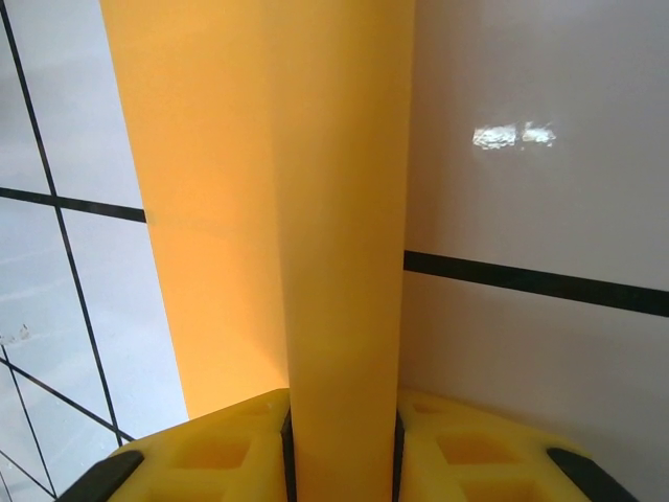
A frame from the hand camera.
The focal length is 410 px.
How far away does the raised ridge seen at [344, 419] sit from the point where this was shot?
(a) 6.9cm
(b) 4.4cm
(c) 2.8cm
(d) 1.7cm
(a)
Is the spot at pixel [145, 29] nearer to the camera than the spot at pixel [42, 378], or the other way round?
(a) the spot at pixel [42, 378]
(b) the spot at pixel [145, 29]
(b)
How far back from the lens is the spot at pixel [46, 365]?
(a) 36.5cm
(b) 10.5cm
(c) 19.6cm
(c)
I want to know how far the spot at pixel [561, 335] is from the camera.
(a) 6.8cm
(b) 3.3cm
(a)
